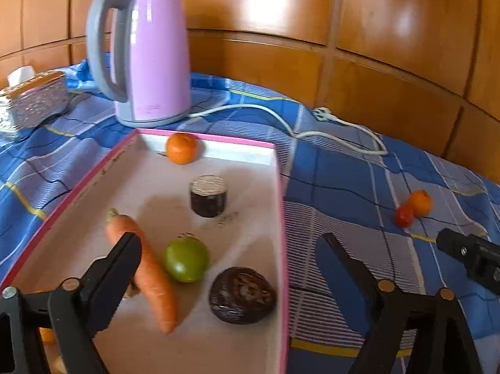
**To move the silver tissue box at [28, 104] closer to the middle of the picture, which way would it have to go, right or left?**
Right.

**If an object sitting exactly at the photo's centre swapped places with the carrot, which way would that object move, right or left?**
Left.

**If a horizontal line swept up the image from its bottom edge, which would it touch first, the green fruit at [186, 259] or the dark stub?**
The green fruit.

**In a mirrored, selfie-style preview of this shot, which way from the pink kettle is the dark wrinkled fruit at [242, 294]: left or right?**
Left.

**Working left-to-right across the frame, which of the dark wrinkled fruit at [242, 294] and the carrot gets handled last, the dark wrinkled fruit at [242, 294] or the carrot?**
The dark wrinkled fruit.

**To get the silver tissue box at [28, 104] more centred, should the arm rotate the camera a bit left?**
Yes.

